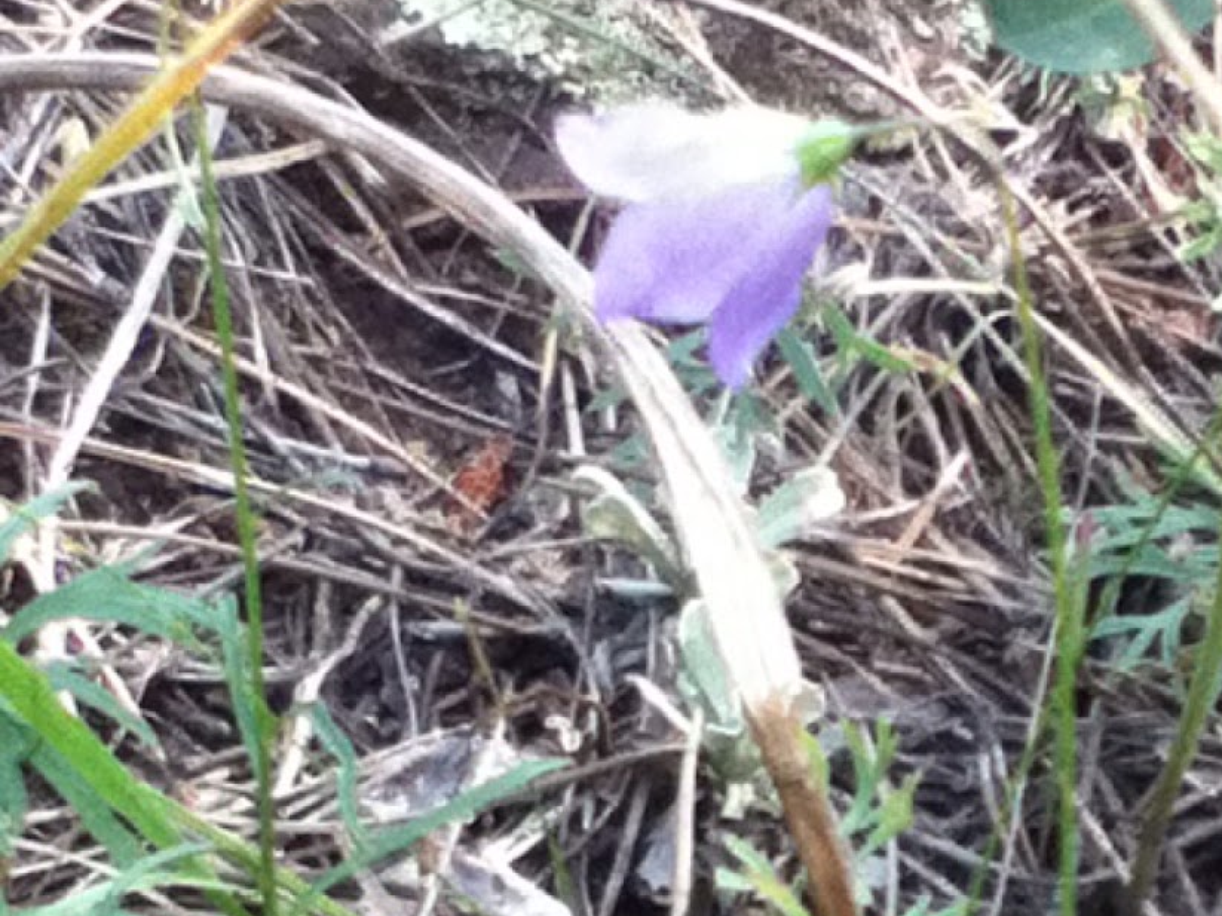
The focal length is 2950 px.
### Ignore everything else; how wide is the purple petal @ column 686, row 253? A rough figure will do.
0.01 m

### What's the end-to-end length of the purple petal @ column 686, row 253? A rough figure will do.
0.02 m

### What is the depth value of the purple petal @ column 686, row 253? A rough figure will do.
0.23 m

